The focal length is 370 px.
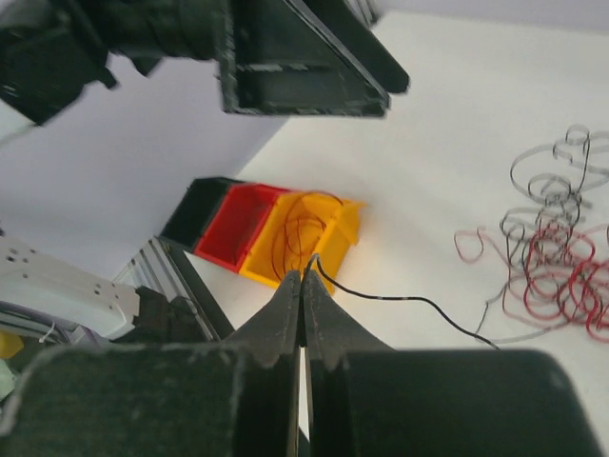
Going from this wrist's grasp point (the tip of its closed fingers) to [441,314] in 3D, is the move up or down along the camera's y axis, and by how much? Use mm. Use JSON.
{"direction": "down", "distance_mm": 83}

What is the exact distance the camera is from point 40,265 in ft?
1.399

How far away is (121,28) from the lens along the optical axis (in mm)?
243

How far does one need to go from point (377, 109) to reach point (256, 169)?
0.613 metres

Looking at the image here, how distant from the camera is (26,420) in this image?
3.0 centimetres

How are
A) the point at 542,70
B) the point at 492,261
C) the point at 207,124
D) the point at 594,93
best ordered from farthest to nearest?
the point at 207,124 > the point at 542,70 > the point at 594,93 > the point at 492,261

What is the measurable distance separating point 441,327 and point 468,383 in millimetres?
458

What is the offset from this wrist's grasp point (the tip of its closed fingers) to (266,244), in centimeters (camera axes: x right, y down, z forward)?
(-5.8, -0.1, 42.4)

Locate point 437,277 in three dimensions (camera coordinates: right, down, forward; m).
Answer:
(0.172, 0.057, 0.484)

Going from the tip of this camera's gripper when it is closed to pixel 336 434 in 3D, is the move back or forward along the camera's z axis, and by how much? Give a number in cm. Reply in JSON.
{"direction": "back", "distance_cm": 10.9}

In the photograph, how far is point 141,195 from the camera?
79.2 centimetres

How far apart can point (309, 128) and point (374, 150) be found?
0.178 m

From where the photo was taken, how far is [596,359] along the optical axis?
0.365m

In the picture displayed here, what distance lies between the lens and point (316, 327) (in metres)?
0.088

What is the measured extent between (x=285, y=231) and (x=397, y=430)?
1.869 ft

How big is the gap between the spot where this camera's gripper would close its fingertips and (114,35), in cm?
22.0

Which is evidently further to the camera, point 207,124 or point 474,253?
point 207,124

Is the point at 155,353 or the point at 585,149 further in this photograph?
the point at 585,149

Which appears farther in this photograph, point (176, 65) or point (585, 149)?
point (176, 65)

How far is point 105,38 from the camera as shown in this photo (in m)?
0.248

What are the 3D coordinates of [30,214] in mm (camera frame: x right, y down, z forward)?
(-514, -35, 688)

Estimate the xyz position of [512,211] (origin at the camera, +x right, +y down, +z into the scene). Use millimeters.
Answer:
(266, -28, 475)

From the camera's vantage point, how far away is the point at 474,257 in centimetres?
47.2

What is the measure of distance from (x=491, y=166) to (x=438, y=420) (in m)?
0.562

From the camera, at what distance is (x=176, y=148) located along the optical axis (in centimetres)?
78.2

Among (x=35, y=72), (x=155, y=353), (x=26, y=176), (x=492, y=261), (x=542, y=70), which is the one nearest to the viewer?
(x=155, y=353)
